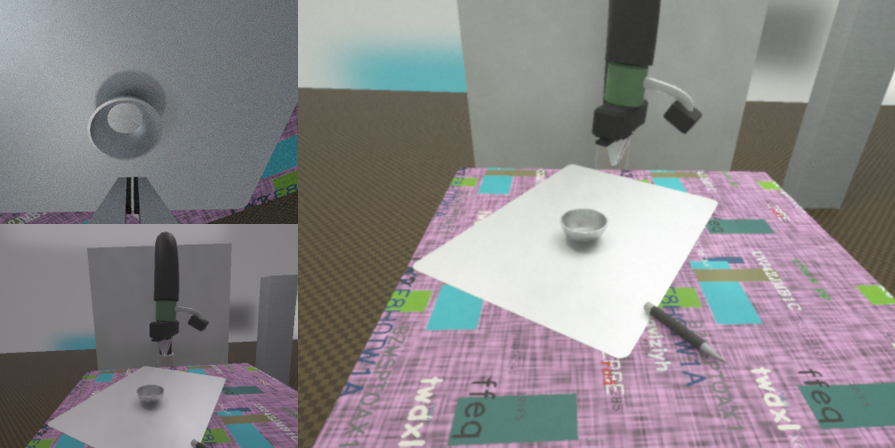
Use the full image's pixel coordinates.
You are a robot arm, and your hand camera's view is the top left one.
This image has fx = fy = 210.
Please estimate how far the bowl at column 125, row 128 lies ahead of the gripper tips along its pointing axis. 145 mm
